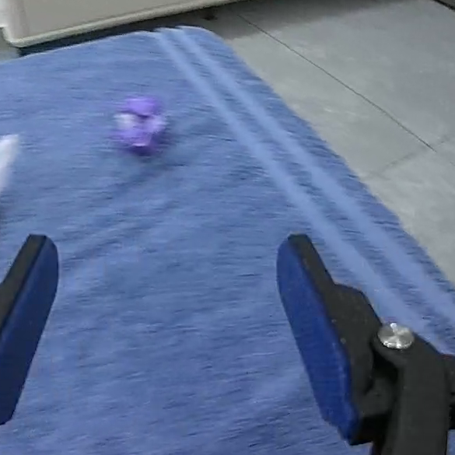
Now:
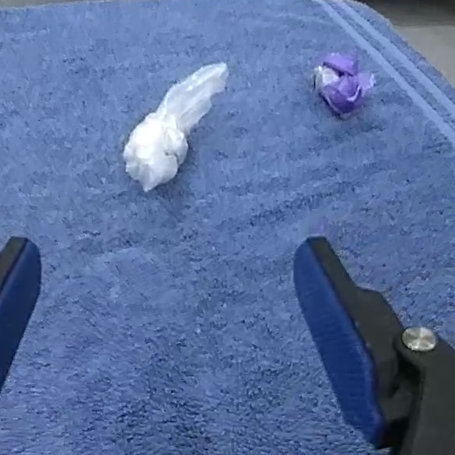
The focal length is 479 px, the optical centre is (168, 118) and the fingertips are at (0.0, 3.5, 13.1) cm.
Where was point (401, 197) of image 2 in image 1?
[192, 234]
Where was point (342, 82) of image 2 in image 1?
[135, 127]
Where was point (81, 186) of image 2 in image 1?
out of view
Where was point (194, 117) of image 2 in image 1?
out of view
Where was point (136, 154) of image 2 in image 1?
out of view
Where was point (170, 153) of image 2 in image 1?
out of view
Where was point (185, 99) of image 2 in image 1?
out of view
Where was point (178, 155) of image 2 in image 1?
out of view
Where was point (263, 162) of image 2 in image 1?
[60, 218]
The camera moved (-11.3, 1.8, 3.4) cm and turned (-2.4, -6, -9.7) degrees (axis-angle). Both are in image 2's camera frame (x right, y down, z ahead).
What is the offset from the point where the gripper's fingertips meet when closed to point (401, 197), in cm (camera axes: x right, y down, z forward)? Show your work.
Same point in image 1: (192, 234)
Lens distortion: too large to triangulate
Depth ≈ 27.8 cm
Right of the camera ≈ 15.0 cm
Down from the camera ≈ 5.1 cm
From the fingertips = (right, down, depth) - fingertips = (15.0, 5.1, 27.8) - (0.0, 3.5, 13.1) = (15.0, 1.6, 14.7) cm
Between the fingers? no
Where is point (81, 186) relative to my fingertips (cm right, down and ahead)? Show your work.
Same point in image 1: out of view, so can't triangulate
Depth ≈ 28.7 cm
Right of the camera = (x - centre x) * depth / focal length = (81 - 168) * 28.7 / 479 = -5.2 cm
Down from the camera = (y - centre y) * depth / focal length = (186 - 118) * 28.7 / 479 = 4.1 cm
From the fingertips = (right, down, depth) - fingertips = (-5.2, 4.1, 28.7) - (0.0, 3.5, 13.1) = (-5.2, 0.6, 15.6) cm
Between the fingers? no
